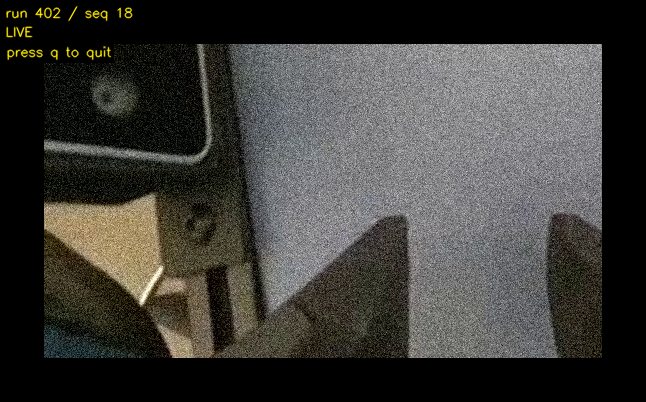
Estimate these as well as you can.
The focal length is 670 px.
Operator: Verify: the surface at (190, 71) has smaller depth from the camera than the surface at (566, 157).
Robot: no
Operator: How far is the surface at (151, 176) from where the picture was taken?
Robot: That's 133 millimetres.
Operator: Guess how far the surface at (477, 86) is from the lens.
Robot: Around 119 millimetres.
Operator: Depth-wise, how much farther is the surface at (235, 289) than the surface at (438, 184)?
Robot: The gap is 26 millimetres.
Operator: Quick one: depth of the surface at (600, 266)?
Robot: It's roughly 80 millimetres from the lens.
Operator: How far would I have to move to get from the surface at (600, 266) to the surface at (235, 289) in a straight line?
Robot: Best guess: 88 millimetres.
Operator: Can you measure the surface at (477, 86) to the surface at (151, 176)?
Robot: I'd say 64 millimetres.
